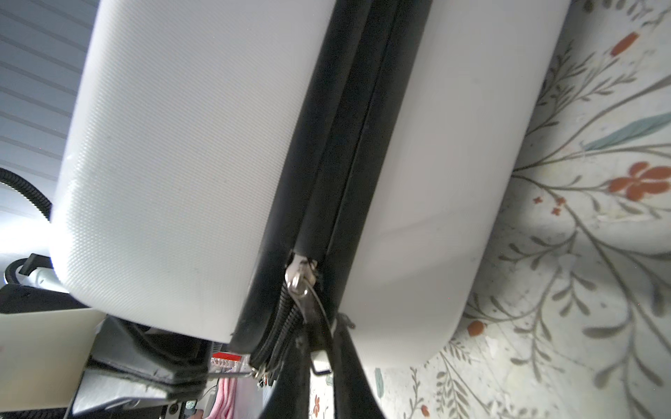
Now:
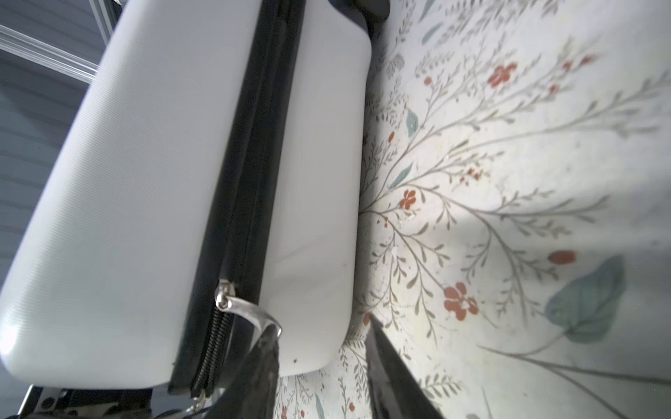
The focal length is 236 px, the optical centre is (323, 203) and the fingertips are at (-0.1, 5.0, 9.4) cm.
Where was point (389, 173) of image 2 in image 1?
[594, 118]
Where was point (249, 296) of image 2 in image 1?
[327, 287]
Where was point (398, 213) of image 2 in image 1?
[600, 201]
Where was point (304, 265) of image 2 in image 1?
[411, 250]
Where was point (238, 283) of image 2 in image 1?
[318, 266]
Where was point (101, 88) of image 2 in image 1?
out of view
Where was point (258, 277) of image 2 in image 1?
[346, 263]
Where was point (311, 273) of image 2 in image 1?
[419, 263]
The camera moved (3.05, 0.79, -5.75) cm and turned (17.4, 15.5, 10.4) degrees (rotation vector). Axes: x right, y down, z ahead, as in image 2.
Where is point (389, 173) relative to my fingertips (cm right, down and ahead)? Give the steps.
Match in image 1: (594, 118)
Lens distortion: small
With the camera's turn undone = (594, 118) rotated by (-17.4, -15.5, -10.4) degrees = (459, 172)
Disparity in x = 459 − 389 = 70 px
Pixels from centre = 459 − 323 = 136 px
Depth = (focal length × move right − pixels from centre × move ahead) ÷ disparity = (236 × 3.05 − 136 × (-5.75)) ÷ 70 = (719.8 − (-782)) ÷ 70 = 1501.8 ÷ 70 = 21.5 cm
Right of the camera = (x − centre x) × depth ÷ focal length = (389 − 323) × 21.5 ÷ 236 = 6.0 cm
Down from the camera = (y − centre y) × depth ÷ focal length = (173 − 203) × 21.5 ÷ 236 = -2.7 cm
From the fingertips = (right, down, depth) − fingertips = (6.0, -2.7, 21.5) − (-0.1, 5.0, 9.4) = (6.1, -7.7, 12.1) cm
Between the fingers? no
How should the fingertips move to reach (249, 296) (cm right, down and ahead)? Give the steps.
Match in image 1: (327, 287)
Lens distortion: small
With the camera's turn undone = (327, 287) rotated by (-17.4, -15.5, -10.4) degrees = (283, 388)
Disparity in y = 388 − 296 = 92 px
Pixels from centre = 388 − 203 = 185 px
Depth = (focal length × move down − pixels from centre × move ahead) ÷ disparity = (236 × 0.79 − 185 × (-5.75)) ÷ 92 = (186.44 − (-1063.75)) ÷ 92 = 1250.19 ÷ 92 = 13.6 cm
Right of the camera ≈ -4.3 cm
Down from the camera ≈ 5.0 cm
From the fingertips = (right, down, depth) − fingertips = (-4.3, 5.0, 13.6) − (-0.1, 5.0, 9.4) = (-4.2, 0.0, 4.2) cm
Between the fingers? no
